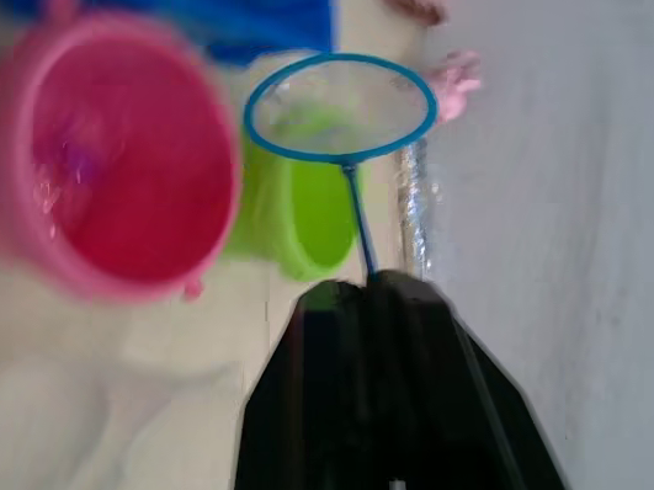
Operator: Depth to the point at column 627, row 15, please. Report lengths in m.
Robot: 0.594 m.
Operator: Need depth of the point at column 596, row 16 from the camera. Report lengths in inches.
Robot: 23.9 in.
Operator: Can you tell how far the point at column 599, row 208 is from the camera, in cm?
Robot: 61.9 cm.
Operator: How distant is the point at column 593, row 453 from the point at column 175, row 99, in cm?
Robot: 68.8 cm.
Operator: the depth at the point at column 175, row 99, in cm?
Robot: 20.6 cm.
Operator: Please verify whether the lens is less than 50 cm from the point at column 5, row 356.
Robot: Yes.
